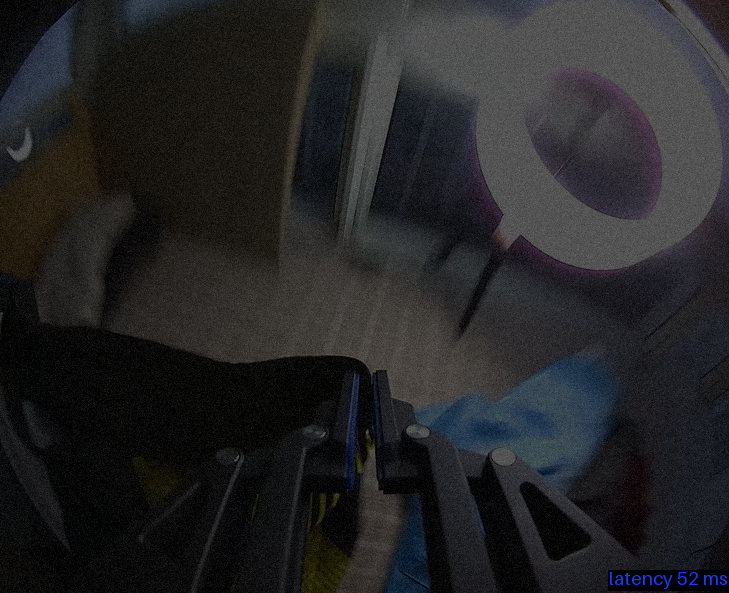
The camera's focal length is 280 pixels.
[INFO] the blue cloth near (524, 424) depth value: 29 cm
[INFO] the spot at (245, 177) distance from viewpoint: 35 cm
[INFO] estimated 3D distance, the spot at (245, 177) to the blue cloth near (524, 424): 50 cm
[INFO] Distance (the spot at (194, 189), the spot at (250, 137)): 15 cm
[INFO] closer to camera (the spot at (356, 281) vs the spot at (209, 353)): the spot at (209, 353)
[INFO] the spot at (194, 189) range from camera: 38 cm
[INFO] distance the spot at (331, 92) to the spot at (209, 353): 43 cm
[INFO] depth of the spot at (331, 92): 35 cm
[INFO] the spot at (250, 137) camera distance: 31 cm
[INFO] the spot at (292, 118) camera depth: 29 cm
